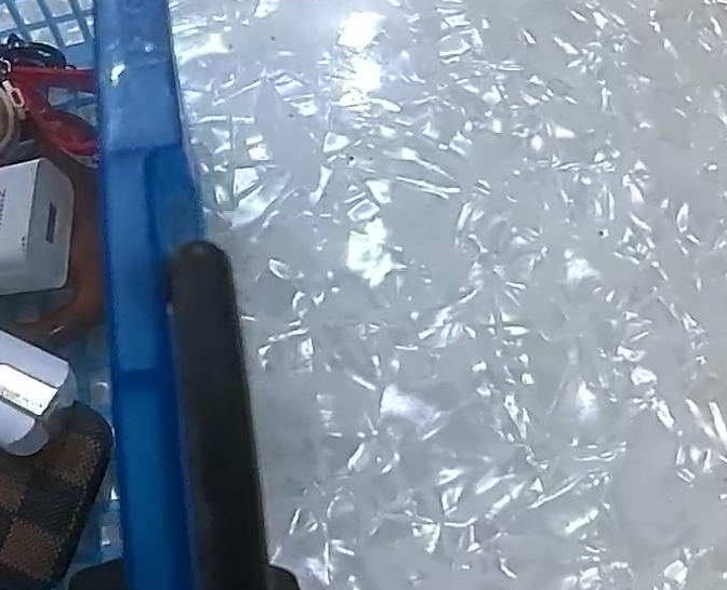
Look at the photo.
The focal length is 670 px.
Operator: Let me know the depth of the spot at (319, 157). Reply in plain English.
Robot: Looking through the camera, the spot at (319, 157) is about 8.9in away.
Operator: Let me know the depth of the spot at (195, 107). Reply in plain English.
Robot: Looking through the camera, the spot at (195, 107) is about 9.1in away.
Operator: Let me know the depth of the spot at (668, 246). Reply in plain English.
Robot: Looking through the camera, the spot at (668, 246) is about 8.7in away.
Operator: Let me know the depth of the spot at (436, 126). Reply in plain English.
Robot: Looking through the camera, the spot at (436, 126) is about 9.1in away.
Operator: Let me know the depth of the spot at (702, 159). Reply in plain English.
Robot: Looking through the camera, the spot at (702, 159) is about 9.3in away.
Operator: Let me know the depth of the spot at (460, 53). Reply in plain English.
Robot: Looking through the camera, the spot at (460, 53) is about 9.7in away.
